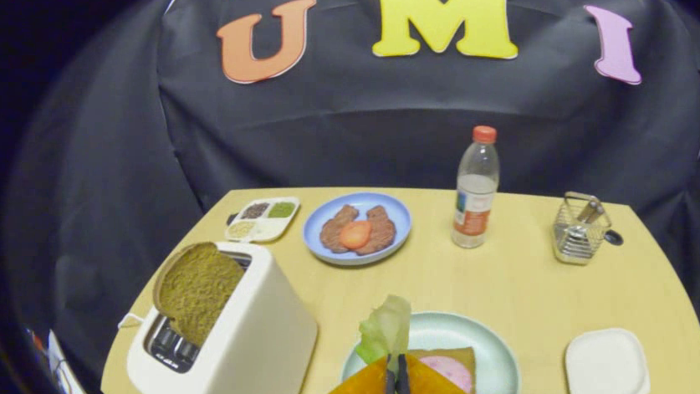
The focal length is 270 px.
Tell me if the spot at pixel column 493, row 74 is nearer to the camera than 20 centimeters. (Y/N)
N
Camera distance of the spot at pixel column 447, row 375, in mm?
Roughly 220 millimeters.
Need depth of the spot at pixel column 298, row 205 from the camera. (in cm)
The camera is 61.5 centimeters from the spot at pixel column 298, row 205.
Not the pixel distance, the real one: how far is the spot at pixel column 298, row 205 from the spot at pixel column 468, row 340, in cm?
Approximately 47.4 centimeters.
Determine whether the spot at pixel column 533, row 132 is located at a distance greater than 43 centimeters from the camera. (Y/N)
Y
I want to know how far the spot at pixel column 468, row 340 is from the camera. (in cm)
Its depth is about 26.6 centimeters.
